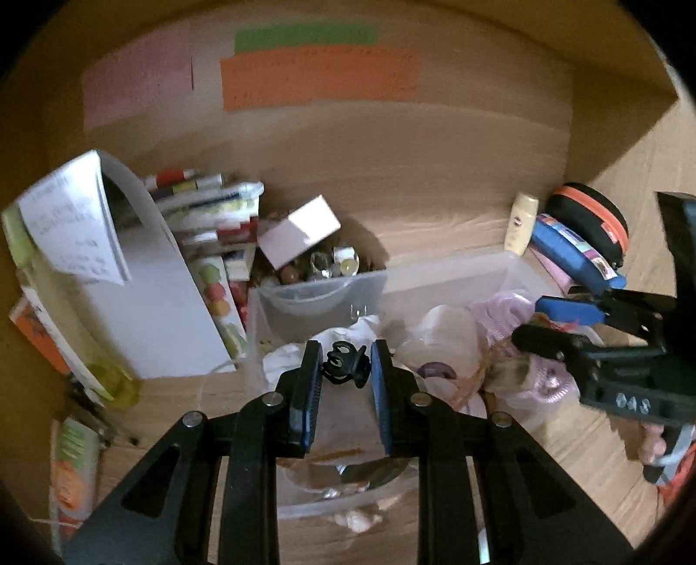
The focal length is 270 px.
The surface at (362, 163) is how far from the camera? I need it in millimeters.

Its depth is about 277 mm.

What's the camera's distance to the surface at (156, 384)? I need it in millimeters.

Roughly 208 mm from the viewpoint.

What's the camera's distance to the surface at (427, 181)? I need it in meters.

0.307 m, roughly.

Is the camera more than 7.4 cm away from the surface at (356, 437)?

Yes

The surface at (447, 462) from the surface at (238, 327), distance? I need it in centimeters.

approx 20.6 cm

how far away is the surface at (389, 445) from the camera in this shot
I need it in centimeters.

The camera is 7.0 cm from the surface at (389, 445).

